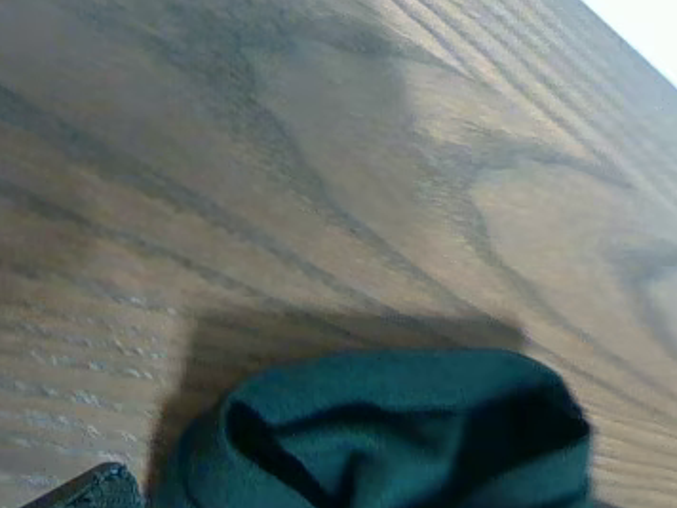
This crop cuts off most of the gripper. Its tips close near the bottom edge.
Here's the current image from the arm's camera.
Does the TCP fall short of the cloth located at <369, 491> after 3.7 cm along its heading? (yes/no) Yes
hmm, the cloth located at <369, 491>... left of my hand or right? Left
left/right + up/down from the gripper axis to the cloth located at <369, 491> Left: 1.2 cm; down: 5.7 cm
